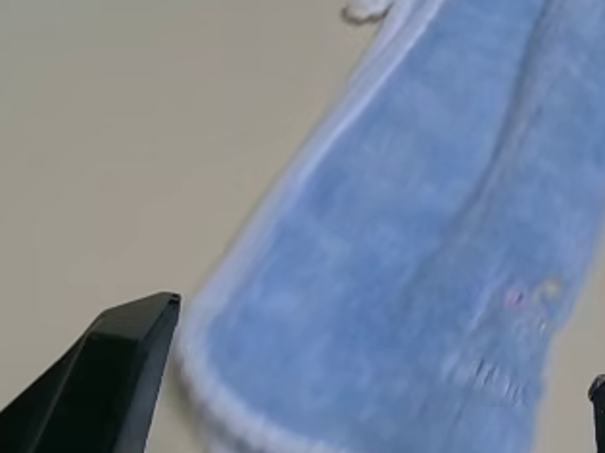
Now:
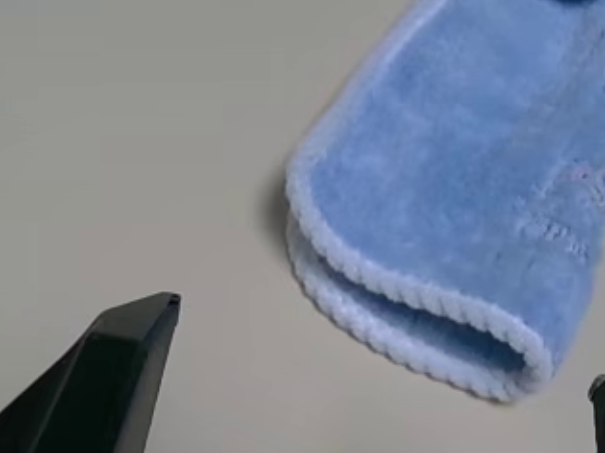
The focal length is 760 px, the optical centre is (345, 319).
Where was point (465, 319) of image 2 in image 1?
out of view
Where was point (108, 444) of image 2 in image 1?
on the gripper
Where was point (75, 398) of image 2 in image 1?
on the gripper
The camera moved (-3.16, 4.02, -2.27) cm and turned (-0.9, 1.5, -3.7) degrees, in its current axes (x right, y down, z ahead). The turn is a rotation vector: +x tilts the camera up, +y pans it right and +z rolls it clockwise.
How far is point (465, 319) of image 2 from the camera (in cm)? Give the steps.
Same point in image 1: out of view, so can't triangulate
Estimated depth ≈ 20.7 cm
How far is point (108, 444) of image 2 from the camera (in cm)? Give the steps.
Same point in image 1: it moves with the camera, so can't triangulate
Estimated depth ≈ 8.6 cm
